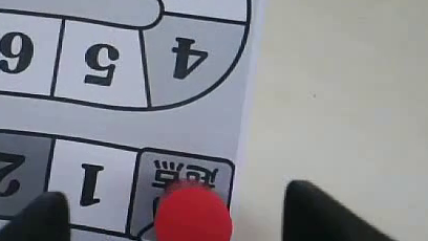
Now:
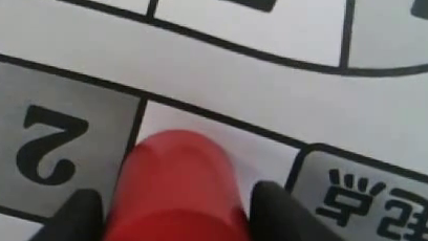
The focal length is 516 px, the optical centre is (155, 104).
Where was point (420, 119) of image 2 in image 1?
[191, 127]
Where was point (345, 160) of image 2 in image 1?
[161, 154]
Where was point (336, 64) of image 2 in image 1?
[146, 106]
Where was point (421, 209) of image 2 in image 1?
[204, 174]
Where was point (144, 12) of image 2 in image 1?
[48, 94]
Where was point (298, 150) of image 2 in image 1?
[136, 153]
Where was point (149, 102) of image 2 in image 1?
[57, 140]
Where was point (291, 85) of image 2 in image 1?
[126, 120]
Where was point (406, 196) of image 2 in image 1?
[195, 168]
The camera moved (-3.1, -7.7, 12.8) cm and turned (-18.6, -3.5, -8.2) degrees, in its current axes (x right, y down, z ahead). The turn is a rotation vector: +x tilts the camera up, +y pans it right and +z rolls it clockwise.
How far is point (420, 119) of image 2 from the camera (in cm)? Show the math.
In image 1: (191, 127)
Lens distortion: small
Corrected for the turn = (191, 127) rotated by (18.6, 3.5, 8.2) degrees = (234, -37)
Disparity in x = 234 - 420 = -186 px
Pixels from centre = 234 - 155 = 79 px
Depth = (focal length * move right - pixels from centre * move ahead) / disparity = (516 * (-3.1) - 79 * 12.8) / (-186) = (-1599.6 - 1011.2) / (-186) = -2610.8 / (-186) = 14.0 cm
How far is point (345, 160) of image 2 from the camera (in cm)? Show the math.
In image 1: (161, 154)
Lens distortion: small
Corrected for the turn = (161, 154) rotated by (18.6, 3.5, 8.2) degrees = (198, -13)
Disparity in y = -13 - 160 = -173 px
Pixels from centre = -13 - 104 = -117 px
Depth = (focal length * move down - pixels from centre * move ahead) / disparity = (516 * (-7.7) - (-117) * 12.8) / (-173) = (-3973.2 - (-1497.6)) / (-173) = -2475.6 / (-173) = 14.3 cm
